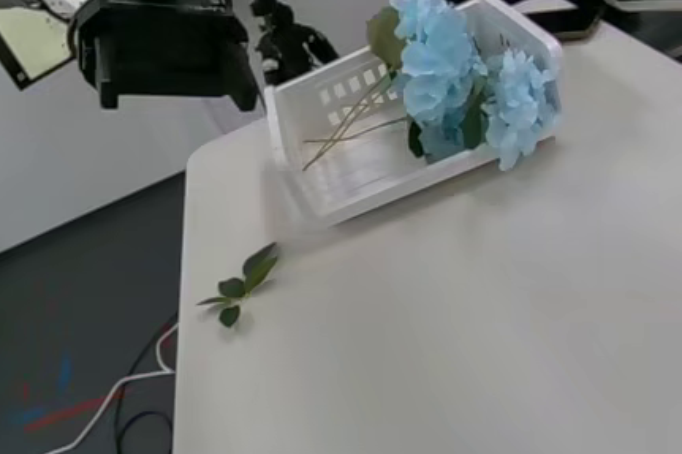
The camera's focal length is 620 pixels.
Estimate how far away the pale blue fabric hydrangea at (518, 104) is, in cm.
73.9
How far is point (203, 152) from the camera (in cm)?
117.7
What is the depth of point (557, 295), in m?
0.603
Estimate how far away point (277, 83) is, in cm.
125.4
